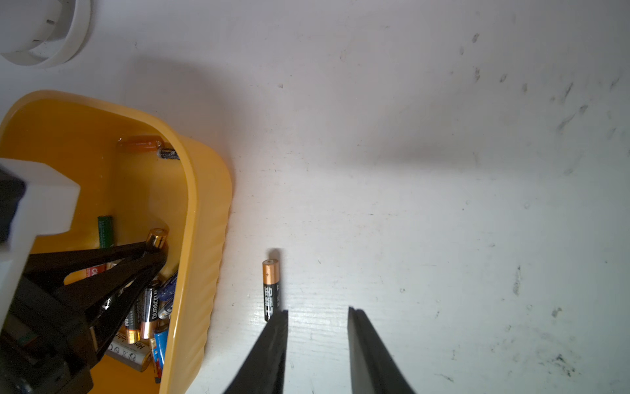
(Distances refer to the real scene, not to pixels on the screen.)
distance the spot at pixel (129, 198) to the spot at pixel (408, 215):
0.256 meters
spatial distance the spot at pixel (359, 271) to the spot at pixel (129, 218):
0.223 meters
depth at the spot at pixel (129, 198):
0.213 meters
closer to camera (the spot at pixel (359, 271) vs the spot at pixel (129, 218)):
the spot at pixel (359, 271)
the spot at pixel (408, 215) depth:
0.175 meters
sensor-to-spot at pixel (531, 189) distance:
0.161 meters
